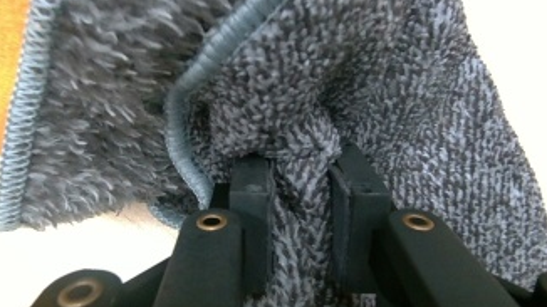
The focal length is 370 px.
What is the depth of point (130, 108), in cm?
7.7
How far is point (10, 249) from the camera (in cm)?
12.1
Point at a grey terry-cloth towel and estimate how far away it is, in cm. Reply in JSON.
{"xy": [220, 49], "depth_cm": 8.4}
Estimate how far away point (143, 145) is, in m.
0.085
